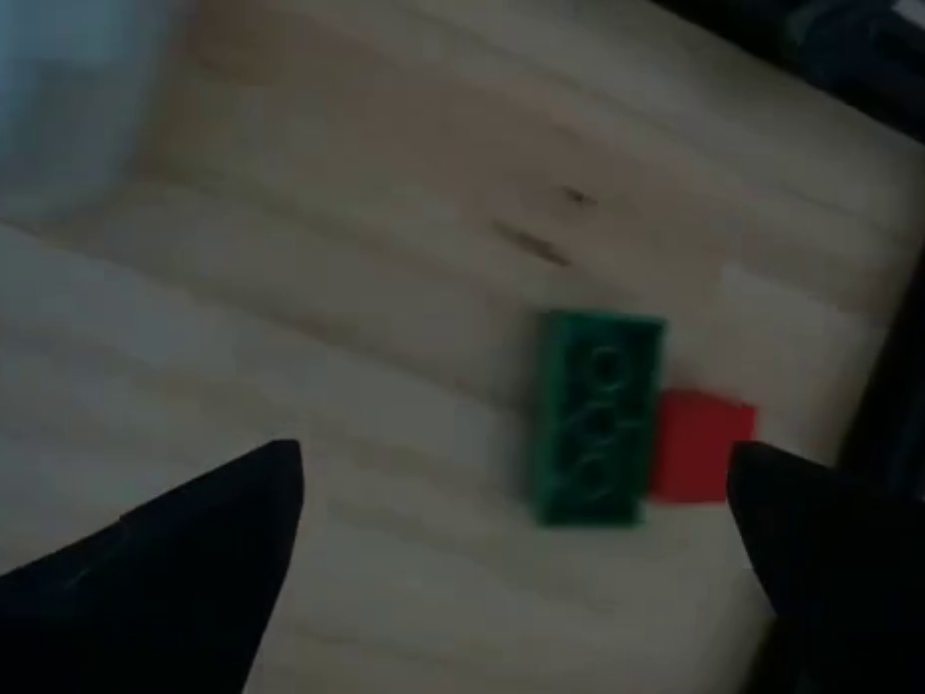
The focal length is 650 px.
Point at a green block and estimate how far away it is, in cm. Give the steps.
Location: (599, 415)
Edges: (587, 526), (602, 311)
Apparent span = sqrt((602 - 587)^2 + (526 - 311)^2) = 216 px
True span ≈ 6.5 cm
Depth = focal length * true span / apparent span = 650 * 6.5 / 216 = 19.6 cm
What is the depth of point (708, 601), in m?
0.231
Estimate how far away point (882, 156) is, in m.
0.223
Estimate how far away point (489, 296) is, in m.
0.204
